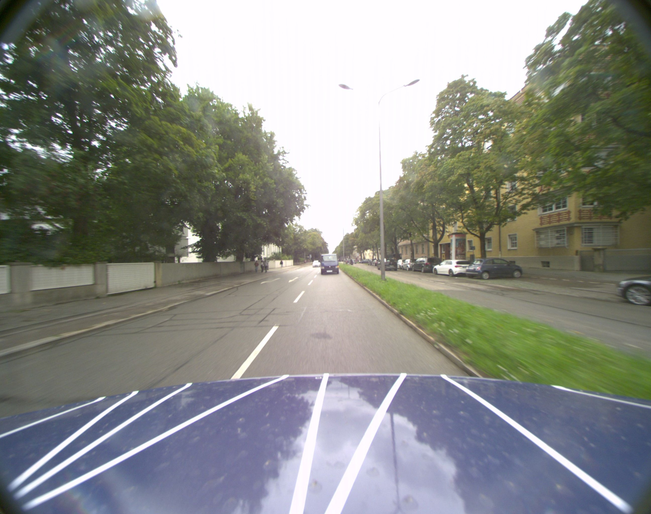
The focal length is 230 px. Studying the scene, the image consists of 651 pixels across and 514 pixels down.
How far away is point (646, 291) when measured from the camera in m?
7.04

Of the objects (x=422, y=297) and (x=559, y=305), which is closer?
(x=422, y=297)

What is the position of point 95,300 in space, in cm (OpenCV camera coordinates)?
(-1008, 178, 995)

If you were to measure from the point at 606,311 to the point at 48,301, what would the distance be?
737 inches

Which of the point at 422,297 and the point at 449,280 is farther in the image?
the point at 449,280

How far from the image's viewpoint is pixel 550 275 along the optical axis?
17.1m

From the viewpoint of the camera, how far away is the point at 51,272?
8570 mm

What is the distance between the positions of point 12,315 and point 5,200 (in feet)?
12.6

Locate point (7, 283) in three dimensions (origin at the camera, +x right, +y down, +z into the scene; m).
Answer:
(-10.26, 0.77, 7.35)

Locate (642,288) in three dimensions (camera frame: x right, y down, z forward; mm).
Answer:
(9908, 924, 7165)

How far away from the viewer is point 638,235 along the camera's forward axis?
60.1 ft

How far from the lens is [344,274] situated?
896 inches

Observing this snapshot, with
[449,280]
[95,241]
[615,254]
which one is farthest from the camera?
[615,254]

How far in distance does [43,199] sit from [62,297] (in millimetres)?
3785

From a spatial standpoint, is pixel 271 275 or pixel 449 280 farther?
pixel 271 275

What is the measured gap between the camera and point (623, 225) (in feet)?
60.0

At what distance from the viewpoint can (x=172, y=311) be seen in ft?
29.7

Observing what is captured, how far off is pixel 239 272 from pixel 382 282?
63.0 feet

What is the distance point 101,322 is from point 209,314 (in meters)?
3.06

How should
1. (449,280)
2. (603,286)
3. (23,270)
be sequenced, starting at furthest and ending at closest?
(449,280), (603,286), (23,270)

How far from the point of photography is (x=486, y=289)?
12.0 meters

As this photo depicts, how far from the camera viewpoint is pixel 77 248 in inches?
377

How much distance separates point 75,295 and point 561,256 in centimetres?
3184
